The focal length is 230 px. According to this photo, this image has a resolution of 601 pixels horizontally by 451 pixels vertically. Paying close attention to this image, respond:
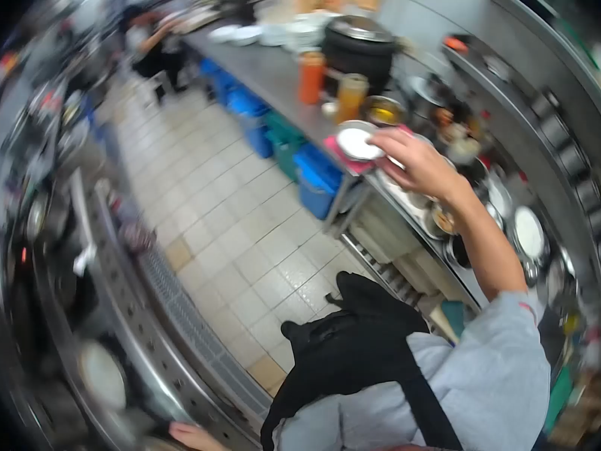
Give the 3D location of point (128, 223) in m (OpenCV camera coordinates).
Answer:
(-1.489, -0.013, 1.592)

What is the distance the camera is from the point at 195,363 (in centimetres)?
135.2

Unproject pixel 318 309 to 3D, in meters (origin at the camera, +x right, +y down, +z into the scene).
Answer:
(0.122, 0.600, 1.568)

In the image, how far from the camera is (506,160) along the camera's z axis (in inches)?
29.10

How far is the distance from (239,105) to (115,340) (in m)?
1.504

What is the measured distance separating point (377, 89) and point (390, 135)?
767 mm

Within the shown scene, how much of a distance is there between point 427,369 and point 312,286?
1.468 m

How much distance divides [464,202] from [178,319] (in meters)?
1.877

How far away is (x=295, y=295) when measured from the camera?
1.606m

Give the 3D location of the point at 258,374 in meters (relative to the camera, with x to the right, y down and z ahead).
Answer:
(-0.309, 1.049, 1.367)

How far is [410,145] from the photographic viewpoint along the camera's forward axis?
0.997 feet

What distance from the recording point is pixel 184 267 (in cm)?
168.7

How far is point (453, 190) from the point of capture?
29.8 centimetres

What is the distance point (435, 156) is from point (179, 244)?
1.888m

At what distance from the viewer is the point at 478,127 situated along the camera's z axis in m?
0.738

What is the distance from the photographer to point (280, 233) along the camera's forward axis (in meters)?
1.704

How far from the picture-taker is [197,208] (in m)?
1.861
